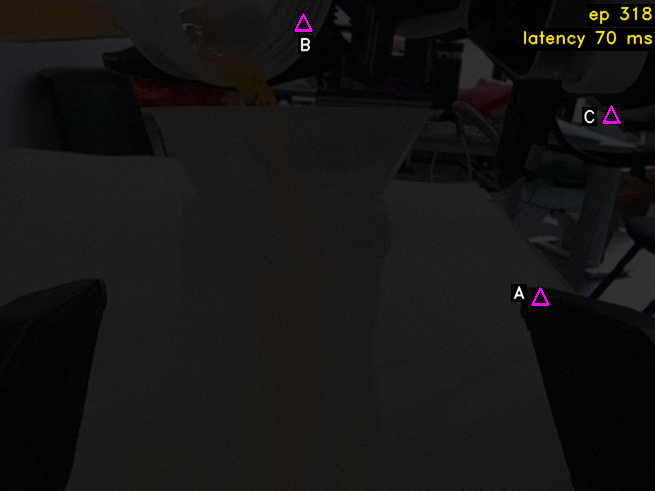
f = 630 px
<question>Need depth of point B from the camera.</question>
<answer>Around 159 millimetres</answer>
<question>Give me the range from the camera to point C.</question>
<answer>Around 314 millimetres</answer>
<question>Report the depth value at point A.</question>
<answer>Around 101 millimetres</answer>
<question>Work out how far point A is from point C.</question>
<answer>Around 247 millimetres</answer>
